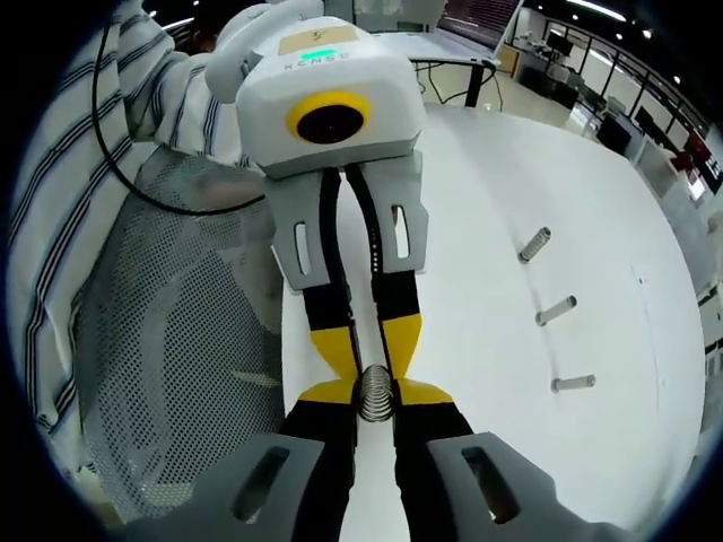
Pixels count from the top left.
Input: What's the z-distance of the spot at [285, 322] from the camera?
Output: 0.225m
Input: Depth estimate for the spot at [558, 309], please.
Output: 0.179m
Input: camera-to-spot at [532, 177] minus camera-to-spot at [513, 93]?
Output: -2.022m
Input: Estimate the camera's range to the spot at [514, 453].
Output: 0.044m
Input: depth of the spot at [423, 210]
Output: 0.116m
